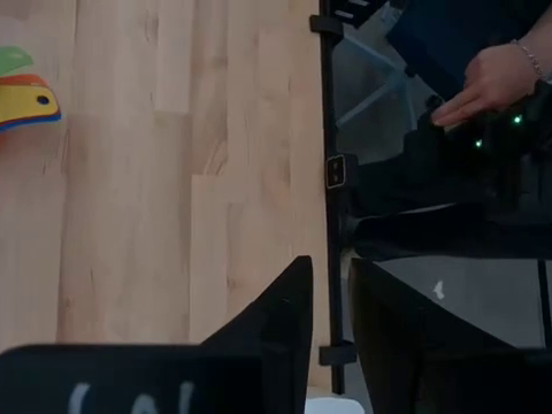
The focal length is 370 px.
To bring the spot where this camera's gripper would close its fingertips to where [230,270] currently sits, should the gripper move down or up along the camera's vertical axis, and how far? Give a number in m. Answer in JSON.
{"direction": "down", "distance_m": 0.063}

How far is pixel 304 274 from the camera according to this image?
0.090 metres

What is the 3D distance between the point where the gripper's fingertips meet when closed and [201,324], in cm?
39.5

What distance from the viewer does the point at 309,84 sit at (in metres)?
0.580

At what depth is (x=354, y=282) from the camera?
9.5cm

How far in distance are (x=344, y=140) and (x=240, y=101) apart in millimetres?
1182

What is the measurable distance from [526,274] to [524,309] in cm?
20.0

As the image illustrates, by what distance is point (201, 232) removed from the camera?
48.3 centimetres

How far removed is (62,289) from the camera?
1.363ft

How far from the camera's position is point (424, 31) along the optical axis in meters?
1.119

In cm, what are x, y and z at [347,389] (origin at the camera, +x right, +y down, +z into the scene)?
(10.8, 27.3, 54.6)

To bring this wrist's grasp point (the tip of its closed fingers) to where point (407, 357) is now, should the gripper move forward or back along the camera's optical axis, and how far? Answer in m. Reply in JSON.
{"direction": "back", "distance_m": 0.046}

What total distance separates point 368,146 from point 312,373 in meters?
1.347

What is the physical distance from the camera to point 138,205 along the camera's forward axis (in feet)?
1.502

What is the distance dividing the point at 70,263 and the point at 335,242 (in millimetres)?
344

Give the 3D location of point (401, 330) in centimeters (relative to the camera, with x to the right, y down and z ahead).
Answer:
(2.3, 2.2, 6.5)

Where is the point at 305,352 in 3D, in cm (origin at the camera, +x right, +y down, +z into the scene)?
(0.6, 3.0, 7.7)

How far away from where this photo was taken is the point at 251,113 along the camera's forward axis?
1.750ft

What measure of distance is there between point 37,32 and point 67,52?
3.4cm

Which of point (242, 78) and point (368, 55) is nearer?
point (242, 78)

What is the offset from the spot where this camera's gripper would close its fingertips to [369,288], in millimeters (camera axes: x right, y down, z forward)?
(4, -2, -26)

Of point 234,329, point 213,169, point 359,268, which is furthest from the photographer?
point 213,169

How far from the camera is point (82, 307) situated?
42.0 cm

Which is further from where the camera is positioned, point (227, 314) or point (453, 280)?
point (453, 280)

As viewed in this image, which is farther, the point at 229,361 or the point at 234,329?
the point at 234,329

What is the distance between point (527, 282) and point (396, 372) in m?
2.433

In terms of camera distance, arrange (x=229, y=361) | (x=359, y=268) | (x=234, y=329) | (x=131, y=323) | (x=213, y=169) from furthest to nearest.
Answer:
(x=213, y=169), (x=131, y=323), (x=359, y=268), (x=234, y=329), (x=229, y=361)
